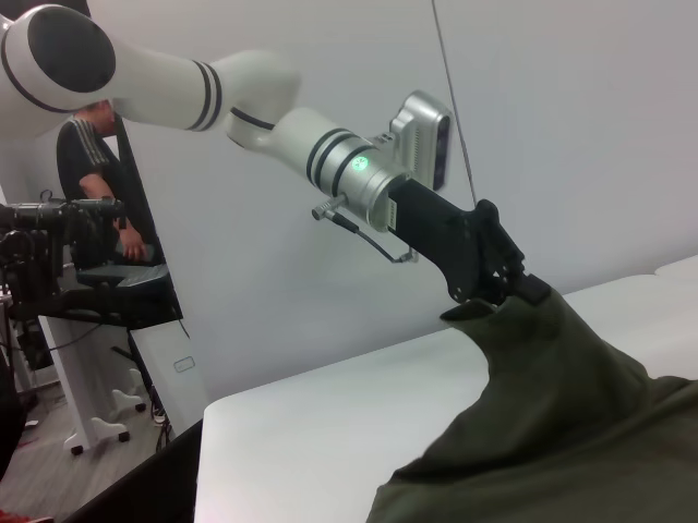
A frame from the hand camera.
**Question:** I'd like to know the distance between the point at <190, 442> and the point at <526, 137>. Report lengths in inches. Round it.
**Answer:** Around 23 in.

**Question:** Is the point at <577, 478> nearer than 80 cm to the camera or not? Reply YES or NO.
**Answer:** YES

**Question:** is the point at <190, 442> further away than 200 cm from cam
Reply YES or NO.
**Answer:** NO

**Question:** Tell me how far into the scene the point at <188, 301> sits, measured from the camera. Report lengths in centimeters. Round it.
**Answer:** That's 85 cm.

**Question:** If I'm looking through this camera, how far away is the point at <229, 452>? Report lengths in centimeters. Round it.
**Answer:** Around 65 cm.

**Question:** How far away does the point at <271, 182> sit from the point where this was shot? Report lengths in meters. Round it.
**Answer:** It's about 0.84 m away.

